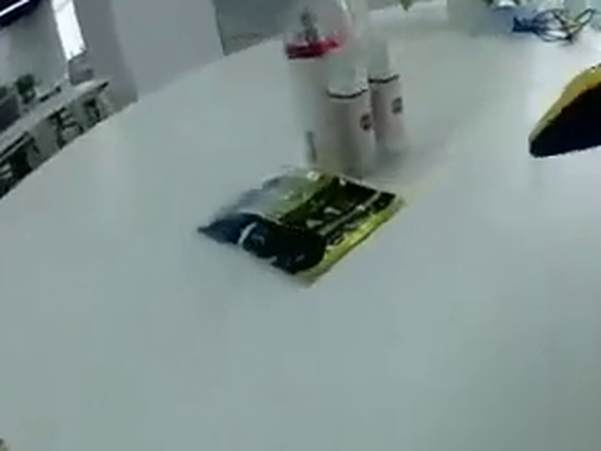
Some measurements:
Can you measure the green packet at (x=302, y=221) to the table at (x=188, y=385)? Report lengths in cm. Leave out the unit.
16.2
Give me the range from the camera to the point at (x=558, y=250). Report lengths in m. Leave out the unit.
0.271
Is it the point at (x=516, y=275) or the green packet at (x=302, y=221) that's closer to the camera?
point at (x=516, y=275)
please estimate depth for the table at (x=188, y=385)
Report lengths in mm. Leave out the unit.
258
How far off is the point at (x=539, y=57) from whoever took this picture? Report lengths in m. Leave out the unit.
0.716
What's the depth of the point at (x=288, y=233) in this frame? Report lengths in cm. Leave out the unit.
35.5
